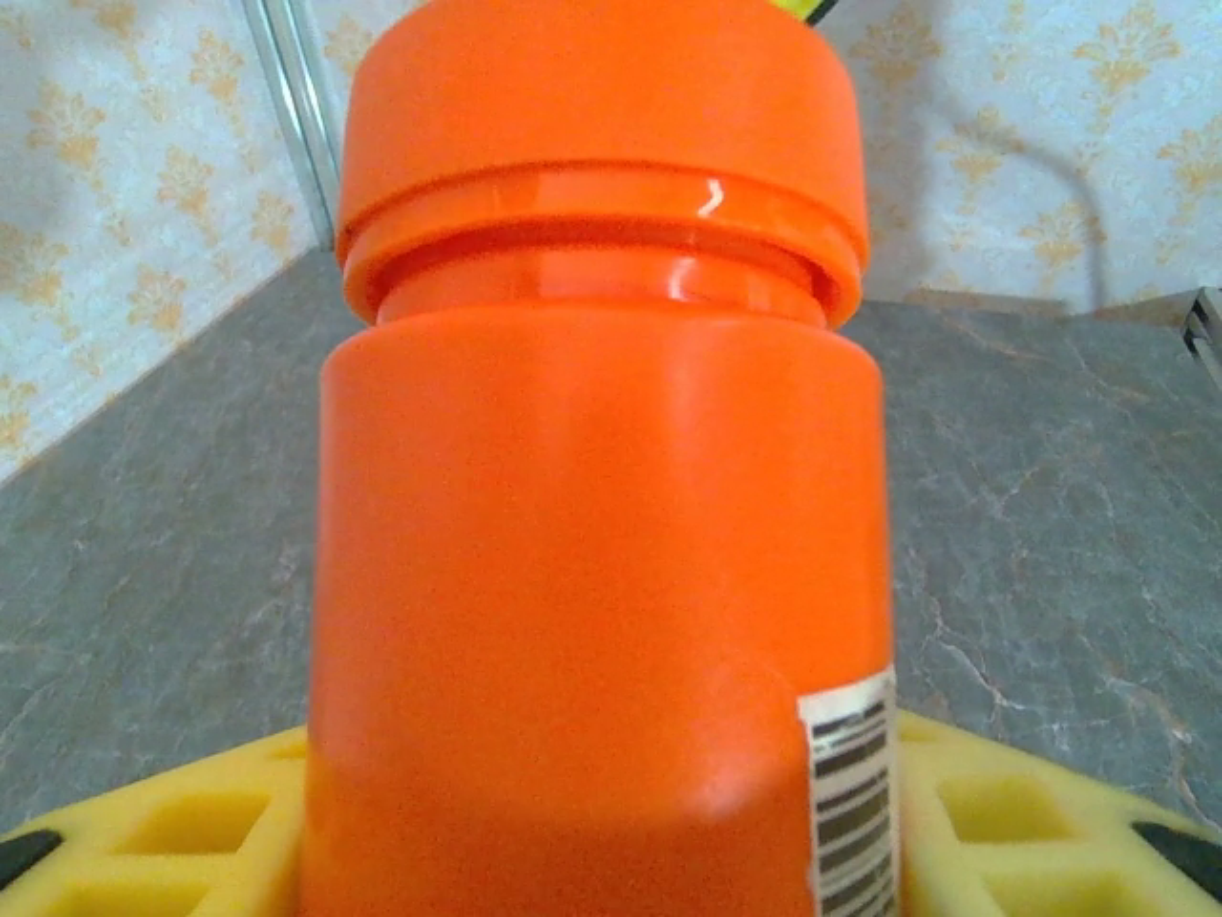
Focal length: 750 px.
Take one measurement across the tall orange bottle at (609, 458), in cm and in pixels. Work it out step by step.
True size ≈ 4.6 cm
Opposite edges: (321, 458), (884, 458)
Size in pixels = 884 − 321 = 563 px
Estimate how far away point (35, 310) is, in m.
0.472
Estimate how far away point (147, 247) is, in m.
0.545
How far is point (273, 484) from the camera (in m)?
0.445
